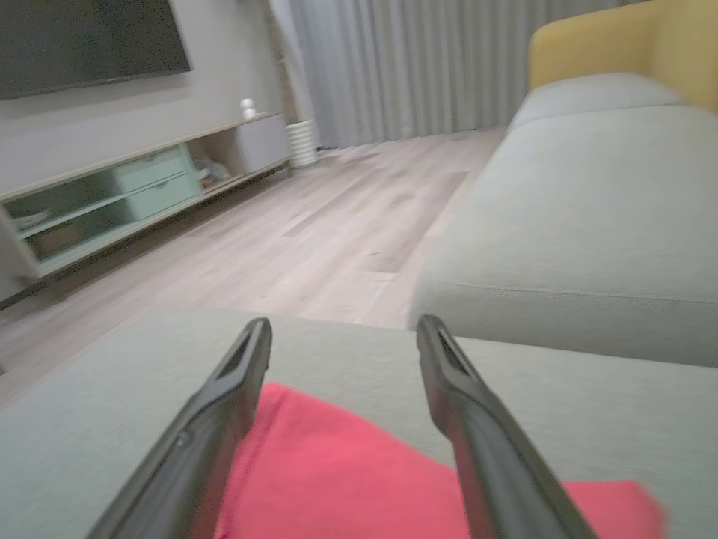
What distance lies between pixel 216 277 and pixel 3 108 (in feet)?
4.374

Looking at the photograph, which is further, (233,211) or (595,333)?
(233,211)

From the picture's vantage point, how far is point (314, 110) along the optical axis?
3880 mm

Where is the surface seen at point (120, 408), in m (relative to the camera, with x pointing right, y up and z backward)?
(-0.226, -0.131, -0.324)

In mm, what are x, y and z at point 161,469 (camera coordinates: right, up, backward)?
(-35, -35, -60)

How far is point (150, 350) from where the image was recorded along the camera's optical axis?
1.384ft

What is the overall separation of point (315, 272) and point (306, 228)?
1.735 feet

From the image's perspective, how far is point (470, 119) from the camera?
3.315 m

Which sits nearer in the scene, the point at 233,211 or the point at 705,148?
the point at 705,148

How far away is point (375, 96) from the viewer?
356.3 centimetres

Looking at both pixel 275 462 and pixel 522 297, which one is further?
pixel 522 297

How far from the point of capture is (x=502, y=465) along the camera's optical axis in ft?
0.207

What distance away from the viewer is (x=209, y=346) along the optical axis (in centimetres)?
40.1

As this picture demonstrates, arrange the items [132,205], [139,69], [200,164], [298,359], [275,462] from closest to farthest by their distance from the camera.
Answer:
[275,462]
[298,359]
[132,205]
[139,69]
[200,164]

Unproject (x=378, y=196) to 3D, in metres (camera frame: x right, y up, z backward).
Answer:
(0.103, 0.403, -2.098)

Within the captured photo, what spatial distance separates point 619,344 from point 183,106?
2818 mm

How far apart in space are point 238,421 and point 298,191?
2.588 metres

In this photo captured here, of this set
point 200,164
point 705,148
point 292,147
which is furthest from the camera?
point 292,147

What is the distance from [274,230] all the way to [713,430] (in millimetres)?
1850

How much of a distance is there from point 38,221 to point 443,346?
2.274m

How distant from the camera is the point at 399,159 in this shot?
284.2cm

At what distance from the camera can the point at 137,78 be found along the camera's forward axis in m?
2.164

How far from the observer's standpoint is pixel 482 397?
7.7 centimetres
